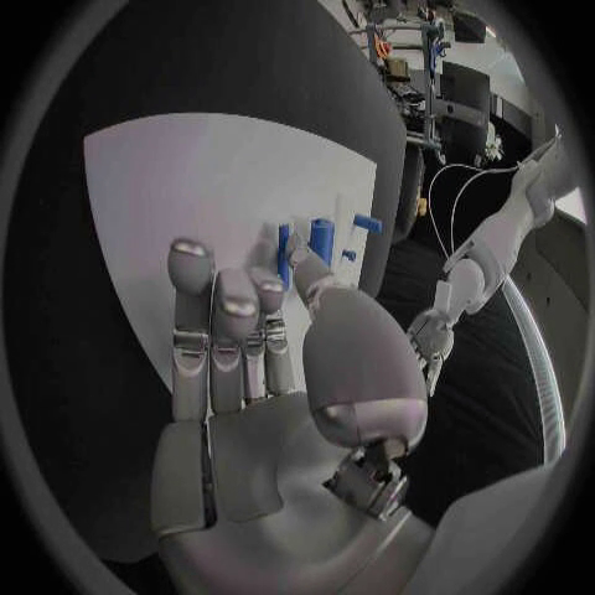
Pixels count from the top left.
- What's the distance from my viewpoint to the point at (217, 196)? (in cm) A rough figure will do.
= 9
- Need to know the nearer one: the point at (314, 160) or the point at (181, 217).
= point at (181, 217)
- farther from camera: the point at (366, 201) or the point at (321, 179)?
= point at (366, 201)
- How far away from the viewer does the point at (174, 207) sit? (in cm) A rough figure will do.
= 8
